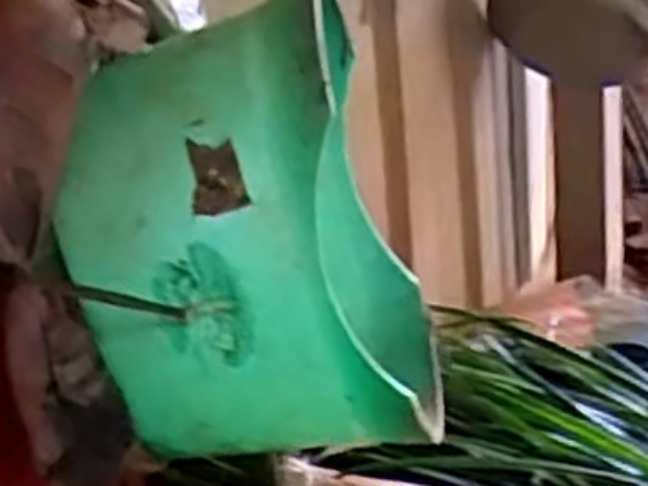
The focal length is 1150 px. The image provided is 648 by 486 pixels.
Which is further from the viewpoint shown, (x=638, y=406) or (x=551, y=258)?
(x=551, y=258)

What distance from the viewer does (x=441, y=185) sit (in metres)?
1.596

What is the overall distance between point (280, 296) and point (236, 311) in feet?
0.093

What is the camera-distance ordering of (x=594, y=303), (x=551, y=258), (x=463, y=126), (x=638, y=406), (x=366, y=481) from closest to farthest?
(x=366, y=481)
(x=638, y=406)
(x=594, y=303)
(x=463, y=126)
(x=551, y=258)

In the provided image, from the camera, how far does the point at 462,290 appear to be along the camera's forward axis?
1.699m

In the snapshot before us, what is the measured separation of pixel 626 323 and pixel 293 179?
0.631 meters

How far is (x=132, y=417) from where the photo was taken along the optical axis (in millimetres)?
742

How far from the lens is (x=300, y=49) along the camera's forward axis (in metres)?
0.666

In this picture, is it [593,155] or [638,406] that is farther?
[593,155]

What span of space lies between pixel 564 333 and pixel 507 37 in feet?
1.732

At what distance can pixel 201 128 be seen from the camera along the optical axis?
0.673 meters

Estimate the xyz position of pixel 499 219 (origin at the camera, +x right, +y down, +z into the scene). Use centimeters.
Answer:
(25.8, -3.5, 169.9)

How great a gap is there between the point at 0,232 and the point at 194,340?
136 mm

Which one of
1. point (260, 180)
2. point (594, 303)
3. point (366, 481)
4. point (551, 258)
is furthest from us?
point (551, 258)

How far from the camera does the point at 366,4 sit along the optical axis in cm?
131.2

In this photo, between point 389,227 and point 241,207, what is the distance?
0.832 metres

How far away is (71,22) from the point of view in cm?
68.0

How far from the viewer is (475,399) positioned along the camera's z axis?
946 mm

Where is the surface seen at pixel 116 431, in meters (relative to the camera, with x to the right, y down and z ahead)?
(-0.127, 0.116, 0.710)

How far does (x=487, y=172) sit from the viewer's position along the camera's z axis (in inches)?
65.45

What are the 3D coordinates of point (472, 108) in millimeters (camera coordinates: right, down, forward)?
(208, -189, 1613)

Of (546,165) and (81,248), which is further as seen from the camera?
(546,165)

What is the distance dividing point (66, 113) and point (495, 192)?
1.077 meters
